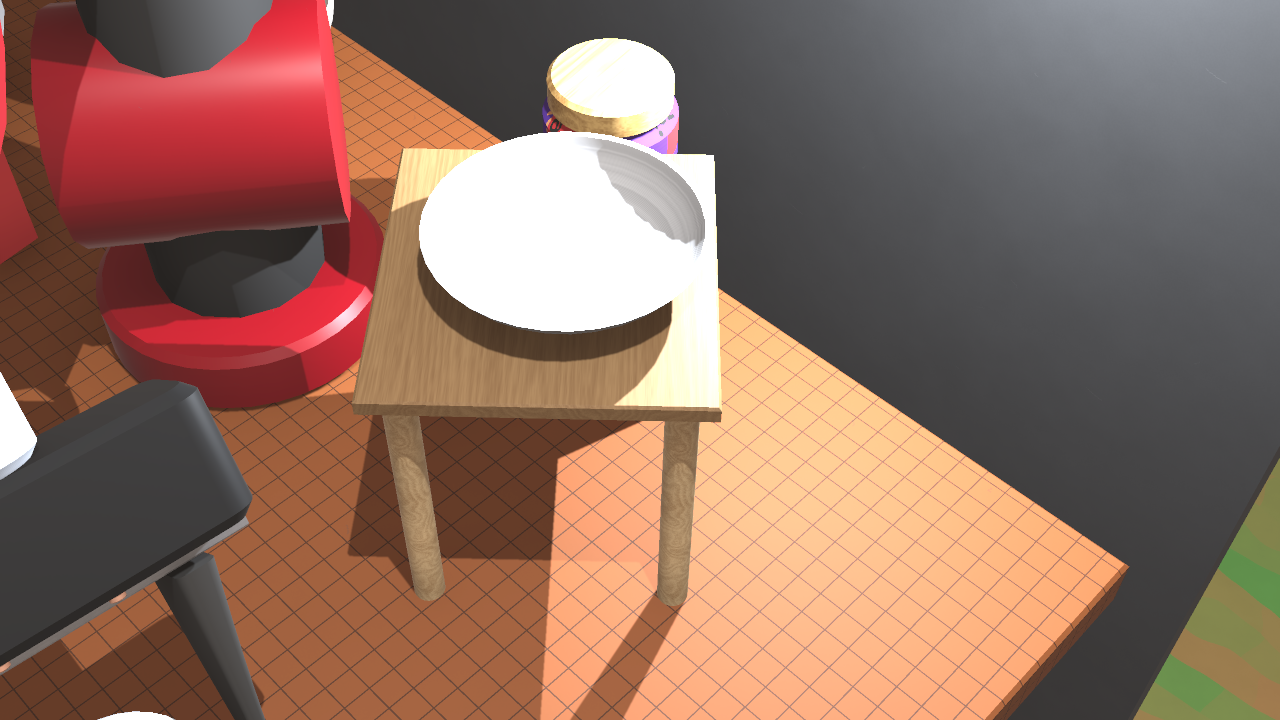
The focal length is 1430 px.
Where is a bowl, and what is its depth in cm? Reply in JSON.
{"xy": [566, 232], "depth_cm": 55.4}
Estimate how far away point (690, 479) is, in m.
0.545
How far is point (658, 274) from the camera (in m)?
0.537
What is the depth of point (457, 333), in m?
0.523
